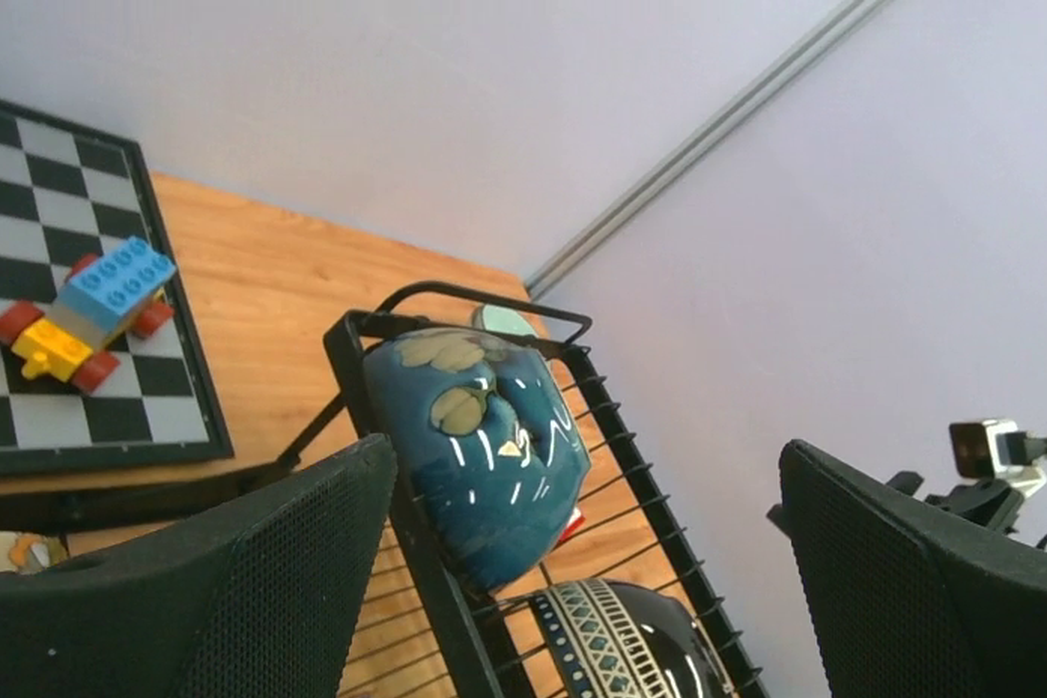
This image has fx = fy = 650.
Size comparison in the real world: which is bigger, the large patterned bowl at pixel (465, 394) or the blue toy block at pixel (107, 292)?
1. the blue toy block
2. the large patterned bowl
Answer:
2
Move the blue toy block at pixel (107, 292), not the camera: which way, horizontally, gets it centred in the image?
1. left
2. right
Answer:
2
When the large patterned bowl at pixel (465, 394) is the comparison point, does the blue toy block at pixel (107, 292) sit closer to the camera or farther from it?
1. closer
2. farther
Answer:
2
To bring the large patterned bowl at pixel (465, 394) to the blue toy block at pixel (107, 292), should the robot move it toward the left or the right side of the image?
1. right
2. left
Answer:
2
